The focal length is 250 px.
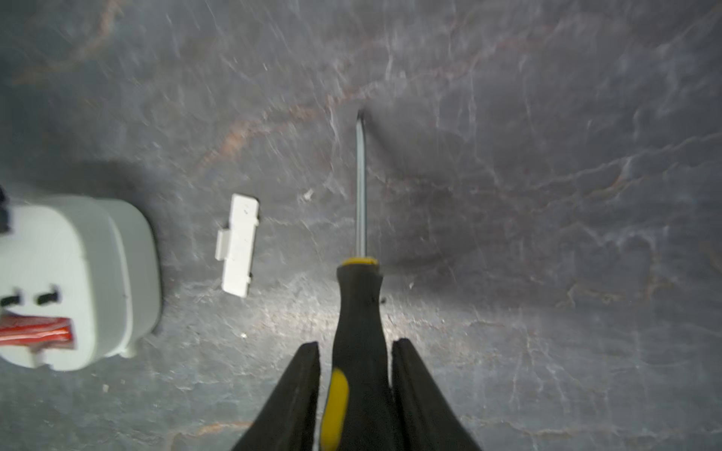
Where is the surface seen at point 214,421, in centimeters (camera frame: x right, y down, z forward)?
(-9.6, 12.9, 17.2)

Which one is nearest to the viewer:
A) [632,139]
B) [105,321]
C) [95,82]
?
[632,139]

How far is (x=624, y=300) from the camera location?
0.385 ft

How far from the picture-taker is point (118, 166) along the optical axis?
16.8cm

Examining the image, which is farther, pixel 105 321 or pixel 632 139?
pixel 105 321

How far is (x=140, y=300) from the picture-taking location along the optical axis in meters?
0.156

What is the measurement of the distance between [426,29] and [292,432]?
0.158 metres

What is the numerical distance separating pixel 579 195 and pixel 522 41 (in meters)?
0.071

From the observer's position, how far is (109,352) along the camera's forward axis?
151 millimetres

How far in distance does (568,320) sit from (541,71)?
11.1 cm

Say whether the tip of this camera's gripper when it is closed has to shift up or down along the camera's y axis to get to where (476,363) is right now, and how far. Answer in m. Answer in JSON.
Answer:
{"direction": "down", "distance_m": 0.021}

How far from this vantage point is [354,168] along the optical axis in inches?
5.38

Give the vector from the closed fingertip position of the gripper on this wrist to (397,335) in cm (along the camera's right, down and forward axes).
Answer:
(2.3, 1.0, 4.5)

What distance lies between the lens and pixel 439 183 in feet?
0.423

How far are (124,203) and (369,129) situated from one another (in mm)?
163

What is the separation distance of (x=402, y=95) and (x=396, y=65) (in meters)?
0.014

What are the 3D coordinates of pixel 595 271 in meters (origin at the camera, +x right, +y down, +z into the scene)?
(0.113, 0.024, 0.119)

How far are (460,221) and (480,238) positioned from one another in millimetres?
12

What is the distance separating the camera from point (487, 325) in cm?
13.0

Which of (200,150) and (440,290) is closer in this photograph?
(440,290)

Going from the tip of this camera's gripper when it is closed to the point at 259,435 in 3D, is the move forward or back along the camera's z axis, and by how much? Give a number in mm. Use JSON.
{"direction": "back", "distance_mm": 36}

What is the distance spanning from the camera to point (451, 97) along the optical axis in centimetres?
12.4

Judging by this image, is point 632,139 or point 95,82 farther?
point 95,82

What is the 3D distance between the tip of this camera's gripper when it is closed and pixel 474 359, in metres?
0.075

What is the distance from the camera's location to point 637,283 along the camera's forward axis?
0.380 ft

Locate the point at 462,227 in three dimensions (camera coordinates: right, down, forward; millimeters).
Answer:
(54, 4, 128)

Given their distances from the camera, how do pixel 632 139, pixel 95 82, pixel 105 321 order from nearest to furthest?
pixel 632 139, pixel 105 321, pixel 95 82
